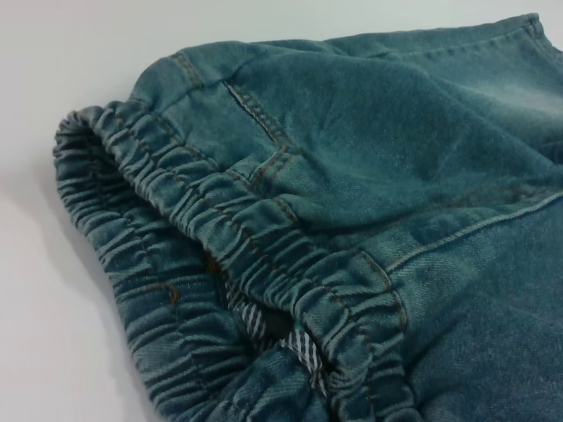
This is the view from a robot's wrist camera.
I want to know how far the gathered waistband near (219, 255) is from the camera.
I'd estimate 21 cm.
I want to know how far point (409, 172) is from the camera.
I'd estimate 28 cm.
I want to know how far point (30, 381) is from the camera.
I'd estimate 18 cm.
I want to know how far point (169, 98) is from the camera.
I'd estimate 27 cm.
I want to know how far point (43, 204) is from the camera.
I'd estimate 24 cm.
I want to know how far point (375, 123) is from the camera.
I'd estimate 30 cm.
